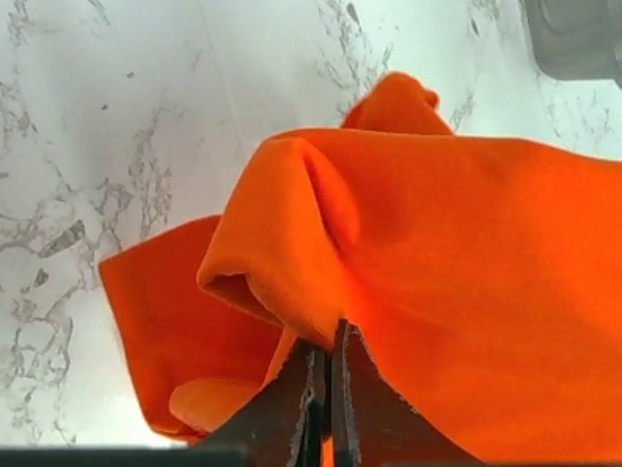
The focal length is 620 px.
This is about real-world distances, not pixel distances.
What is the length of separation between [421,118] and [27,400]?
231 mm

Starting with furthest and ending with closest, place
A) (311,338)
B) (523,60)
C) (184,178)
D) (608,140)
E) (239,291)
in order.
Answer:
(608,140)
(523,60)
(184,178)
(239,291)
(311,338)

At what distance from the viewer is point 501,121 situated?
51.7cm

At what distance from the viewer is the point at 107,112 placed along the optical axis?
1.063 ft

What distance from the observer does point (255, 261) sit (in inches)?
5.18

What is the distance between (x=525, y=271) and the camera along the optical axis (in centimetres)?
15.4

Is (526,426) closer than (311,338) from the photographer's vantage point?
No

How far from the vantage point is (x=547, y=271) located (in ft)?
0.505

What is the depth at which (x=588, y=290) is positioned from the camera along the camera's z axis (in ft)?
0.508

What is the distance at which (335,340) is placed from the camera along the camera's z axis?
0.423 ft

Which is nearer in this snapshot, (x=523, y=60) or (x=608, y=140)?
(x=523, y=60)

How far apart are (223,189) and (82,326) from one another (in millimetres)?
109

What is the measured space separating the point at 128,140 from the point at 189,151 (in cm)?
3.5

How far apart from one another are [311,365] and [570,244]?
8.2 centimetres

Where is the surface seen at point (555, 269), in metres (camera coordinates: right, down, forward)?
(0.062, 0.009, 0.154)

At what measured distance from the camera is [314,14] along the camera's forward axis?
400 millimetres

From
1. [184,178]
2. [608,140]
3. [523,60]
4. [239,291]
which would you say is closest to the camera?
[239,291]

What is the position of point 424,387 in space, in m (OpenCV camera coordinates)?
(0.031, 0.042, 0.164)

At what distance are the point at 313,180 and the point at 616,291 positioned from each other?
0.274 ft

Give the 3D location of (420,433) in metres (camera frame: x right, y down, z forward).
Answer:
(0.014, 0.026, 0.080)

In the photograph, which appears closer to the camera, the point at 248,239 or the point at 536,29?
the point at 248,239

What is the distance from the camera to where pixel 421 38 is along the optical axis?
0.457 meters

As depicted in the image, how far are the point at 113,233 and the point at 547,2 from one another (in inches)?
16.81
